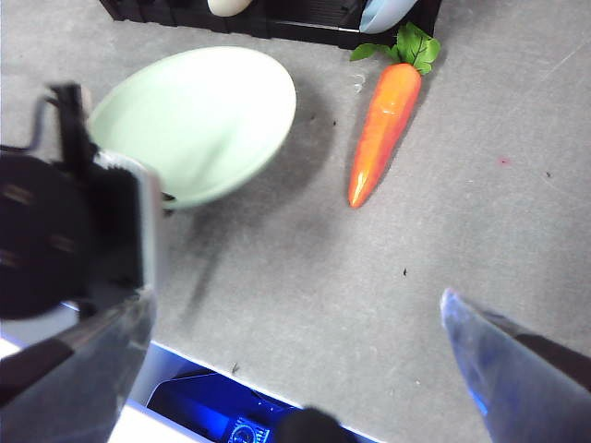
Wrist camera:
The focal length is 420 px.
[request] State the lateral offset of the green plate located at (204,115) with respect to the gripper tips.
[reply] left 9 cm
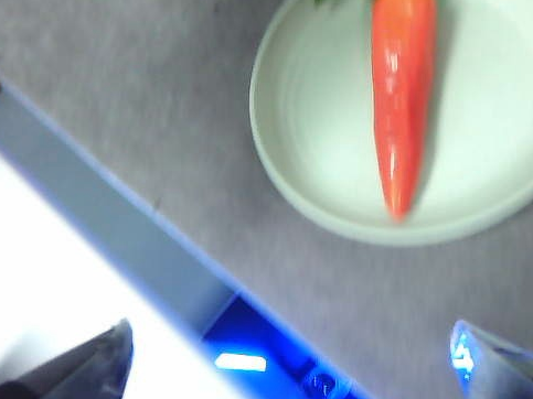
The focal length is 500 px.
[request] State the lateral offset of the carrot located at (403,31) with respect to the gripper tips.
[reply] right 6 cm
